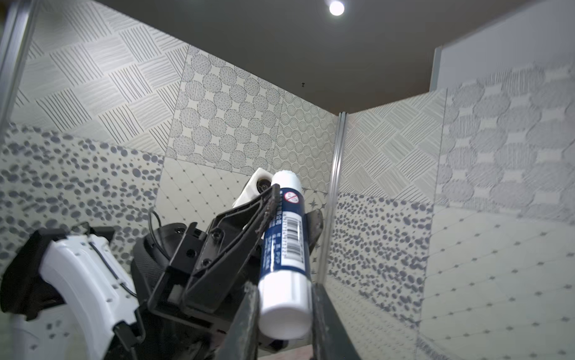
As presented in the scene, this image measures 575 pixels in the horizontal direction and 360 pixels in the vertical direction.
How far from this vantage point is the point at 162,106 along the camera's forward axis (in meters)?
0.609

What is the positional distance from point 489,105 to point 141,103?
3.044 feet

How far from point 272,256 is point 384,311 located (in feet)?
2.516

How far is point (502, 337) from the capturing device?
46.8 cm

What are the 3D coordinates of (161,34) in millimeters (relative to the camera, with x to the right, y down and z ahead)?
(-370, -395, 599)

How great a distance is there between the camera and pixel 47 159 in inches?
19.50

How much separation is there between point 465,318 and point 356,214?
0.403 m

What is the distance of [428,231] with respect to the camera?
0.621 m

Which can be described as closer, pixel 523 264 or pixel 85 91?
pixel 523 264

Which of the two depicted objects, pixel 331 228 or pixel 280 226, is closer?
pixel 280 226

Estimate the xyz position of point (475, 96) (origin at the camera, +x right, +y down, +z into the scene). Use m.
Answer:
(0.503, -0.207, 0.572)

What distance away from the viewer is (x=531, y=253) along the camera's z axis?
45.0cm

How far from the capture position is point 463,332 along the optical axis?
52.2cm

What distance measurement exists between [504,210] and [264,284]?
64.8cm

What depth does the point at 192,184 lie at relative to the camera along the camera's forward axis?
66.2 centimetres

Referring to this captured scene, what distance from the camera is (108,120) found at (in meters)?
0.549

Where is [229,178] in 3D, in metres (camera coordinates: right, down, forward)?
(-0.201, -0.005, 0.722)

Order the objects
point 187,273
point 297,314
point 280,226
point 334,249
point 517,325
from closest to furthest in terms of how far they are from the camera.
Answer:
point 297,314 < point 280,226 < point 187,273 < point 517,325 < point 334,249

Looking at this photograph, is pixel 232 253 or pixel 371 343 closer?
pixel 232 253

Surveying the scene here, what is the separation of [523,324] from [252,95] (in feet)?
2.867

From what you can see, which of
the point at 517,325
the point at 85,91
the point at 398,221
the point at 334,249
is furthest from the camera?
the point at 334,249

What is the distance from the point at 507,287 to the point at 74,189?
1.039m

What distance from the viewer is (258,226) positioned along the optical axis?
0.114m
